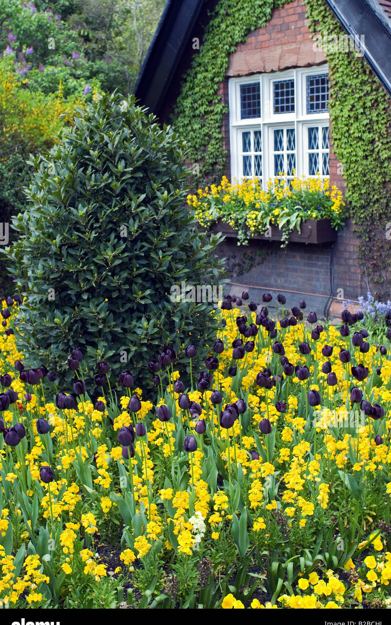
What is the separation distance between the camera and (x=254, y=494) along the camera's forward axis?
10.3ft

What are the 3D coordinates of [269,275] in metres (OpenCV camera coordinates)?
(1.24, -0.62, 10.60)

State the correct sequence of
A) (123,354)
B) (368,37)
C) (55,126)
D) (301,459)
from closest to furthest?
(301,459)
(123,354)
(368,37)
(55,126)

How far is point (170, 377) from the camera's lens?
493 cm

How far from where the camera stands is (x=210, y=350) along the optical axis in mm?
5498

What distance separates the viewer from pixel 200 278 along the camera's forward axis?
533 cm

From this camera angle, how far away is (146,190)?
510 centimetres

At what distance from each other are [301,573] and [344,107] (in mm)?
7235

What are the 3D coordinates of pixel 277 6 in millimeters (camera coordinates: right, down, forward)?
(1253, -4703, 9743)

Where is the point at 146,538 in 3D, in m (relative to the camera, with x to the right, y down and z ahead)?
(-0.24, 1.12, 3.13)

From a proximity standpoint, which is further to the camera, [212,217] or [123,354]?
[212,217]

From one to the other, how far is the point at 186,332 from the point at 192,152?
7236 mm

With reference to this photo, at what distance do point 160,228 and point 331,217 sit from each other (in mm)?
4715

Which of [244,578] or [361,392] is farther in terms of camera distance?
[361,392]

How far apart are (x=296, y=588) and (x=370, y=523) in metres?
0.65

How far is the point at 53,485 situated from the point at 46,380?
6.29ft

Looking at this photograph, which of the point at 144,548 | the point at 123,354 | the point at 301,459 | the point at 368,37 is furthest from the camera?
the point at 368,37

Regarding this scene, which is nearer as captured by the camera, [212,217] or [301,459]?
[301,459]

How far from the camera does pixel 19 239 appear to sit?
1018 cm

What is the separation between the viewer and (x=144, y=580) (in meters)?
2.99

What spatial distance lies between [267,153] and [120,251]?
6.25m

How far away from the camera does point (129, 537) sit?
3178mm

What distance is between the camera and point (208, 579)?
2.92 meters
